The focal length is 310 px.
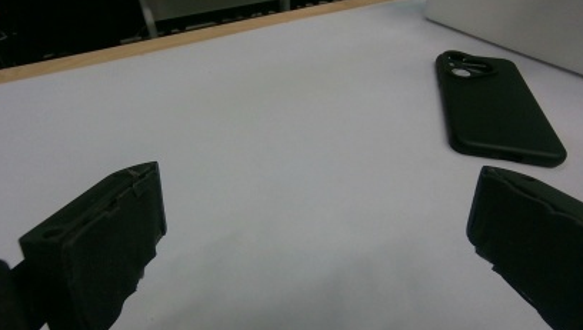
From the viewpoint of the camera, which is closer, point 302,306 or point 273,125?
point 302,306

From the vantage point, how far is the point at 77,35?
149.7 centimetres

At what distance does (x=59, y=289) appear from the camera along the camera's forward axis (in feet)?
0.189

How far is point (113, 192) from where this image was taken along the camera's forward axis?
71 mm

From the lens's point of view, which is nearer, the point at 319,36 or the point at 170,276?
the point at 170,276

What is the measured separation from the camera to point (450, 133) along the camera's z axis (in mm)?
244

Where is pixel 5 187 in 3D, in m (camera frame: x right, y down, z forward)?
(-0.195, 0.016, 0.207)

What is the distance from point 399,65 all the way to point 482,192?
28.9 cm

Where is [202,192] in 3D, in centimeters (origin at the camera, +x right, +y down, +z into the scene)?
(-5.9, 1.8, 20.5)

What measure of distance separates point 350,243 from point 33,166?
0.758 ft

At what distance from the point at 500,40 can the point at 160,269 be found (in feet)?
1.402

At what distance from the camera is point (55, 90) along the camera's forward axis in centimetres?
30.2

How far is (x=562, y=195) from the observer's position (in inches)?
2.83

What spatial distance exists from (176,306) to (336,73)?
0.863ft

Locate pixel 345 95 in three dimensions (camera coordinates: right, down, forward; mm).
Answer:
(51, -66, 295)

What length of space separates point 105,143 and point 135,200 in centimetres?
20.0

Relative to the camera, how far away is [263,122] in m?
0.263

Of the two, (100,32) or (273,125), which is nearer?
(273,125)

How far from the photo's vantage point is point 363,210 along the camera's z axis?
0.194 meters

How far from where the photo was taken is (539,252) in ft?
0.232

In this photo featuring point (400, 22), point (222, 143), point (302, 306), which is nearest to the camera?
point (302, 306)

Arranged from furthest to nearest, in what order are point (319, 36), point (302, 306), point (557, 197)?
point (319, 36) > point (302, 306) > point (557, 197)
